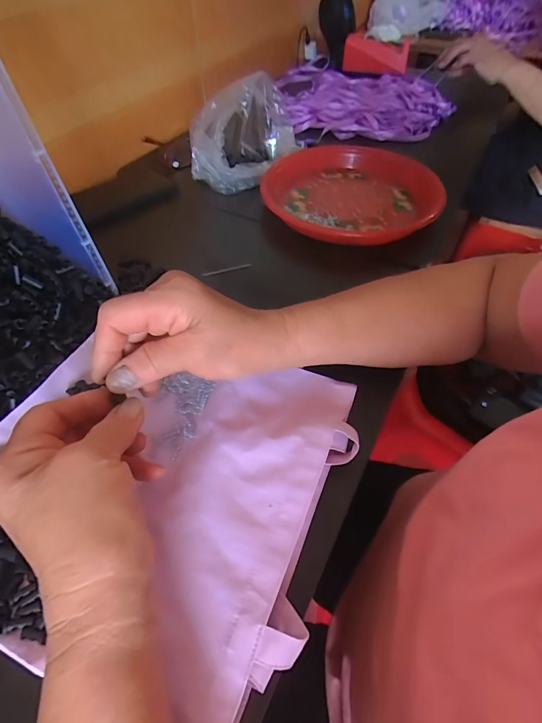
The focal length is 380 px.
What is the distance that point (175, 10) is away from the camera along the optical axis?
67.2 centimetres

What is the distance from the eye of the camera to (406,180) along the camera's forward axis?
54.5 cm

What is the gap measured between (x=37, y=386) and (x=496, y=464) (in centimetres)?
34.6

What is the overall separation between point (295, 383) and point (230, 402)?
6.0cm

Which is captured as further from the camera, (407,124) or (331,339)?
(407,124)

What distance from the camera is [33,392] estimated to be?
0.308 m

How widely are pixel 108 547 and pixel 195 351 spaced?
0.110m

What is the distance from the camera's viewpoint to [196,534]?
0.241 meters

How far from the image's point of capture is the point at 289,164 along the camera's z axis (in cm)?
52.7

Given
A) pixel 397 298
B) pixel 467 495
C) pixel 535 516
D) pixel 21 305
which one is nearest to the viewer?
pixel 535 516

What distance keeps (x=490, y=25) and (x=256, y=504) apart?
1.735m

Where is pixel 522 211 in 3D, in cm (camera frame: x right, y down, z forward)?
(67.8, -40.3, 102.4)

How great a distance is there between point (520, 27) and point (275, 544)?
1.699 metres

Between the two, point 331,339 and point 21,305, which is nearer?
point 331,339

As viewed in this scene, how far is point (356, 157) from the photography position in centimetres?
58.1

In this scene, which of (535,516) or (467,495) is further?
(467,495)

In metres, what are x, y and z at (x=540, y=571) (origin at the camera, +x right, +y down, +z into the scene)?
(0.132, 0.103, 0.187)

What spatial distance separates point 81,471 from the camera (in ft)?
0.596

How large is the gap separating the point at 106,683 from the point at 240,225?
0.488 metres

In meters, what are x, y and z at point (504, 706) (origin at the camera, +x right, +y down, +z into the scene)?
(0.103, 0.152, 0.168)

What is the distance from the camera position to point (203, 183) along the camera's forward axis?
55.5 cm

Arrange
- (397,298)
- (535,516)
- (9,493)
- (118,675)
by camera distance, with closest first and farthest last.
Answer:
(118,675)
(9,493)
(535,516)
(397,298)

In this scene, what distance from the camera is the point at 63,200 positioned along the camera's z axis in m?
0.324
